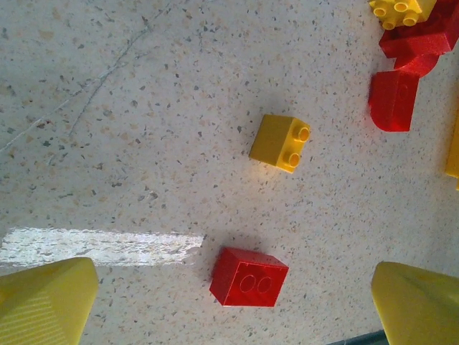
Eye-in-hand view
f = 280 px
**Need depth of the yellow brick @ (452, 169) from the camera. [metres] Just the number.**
0.339

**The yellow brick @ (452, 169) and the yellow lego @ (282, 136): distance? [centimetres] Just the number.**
29.6

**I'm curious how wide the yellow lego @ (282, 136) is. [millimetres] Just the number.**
31

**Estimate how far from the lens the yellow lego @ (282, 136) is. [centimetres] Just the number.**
16.8

